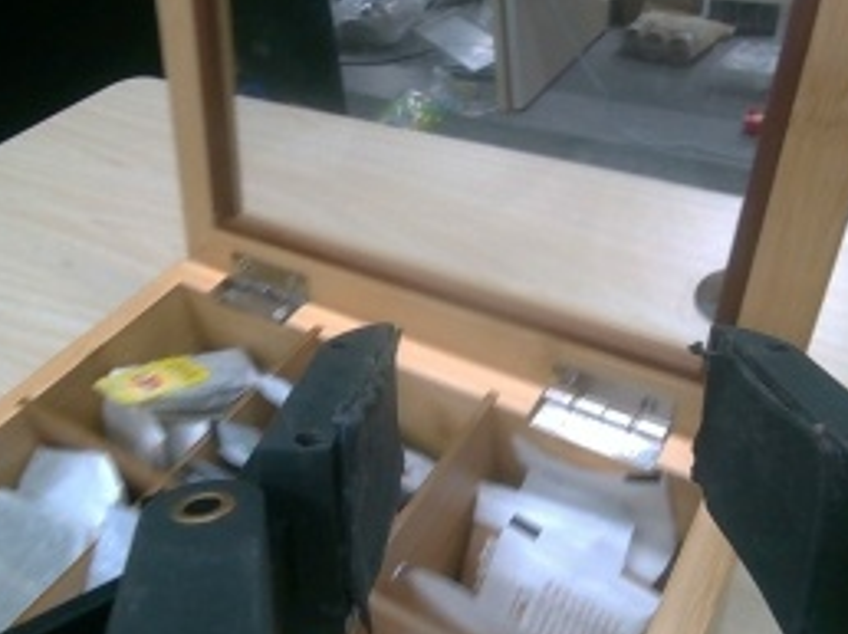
The physical width of the lid hinge at (606, 415) comes out to twenty-one millimetres.
Taking its longest dimension, the lid hinge at (606, 415) measures about thirty-seven millimetres.
The distance from the camera to the lid hinge at (606, 415) is two hundred nine millimetres.
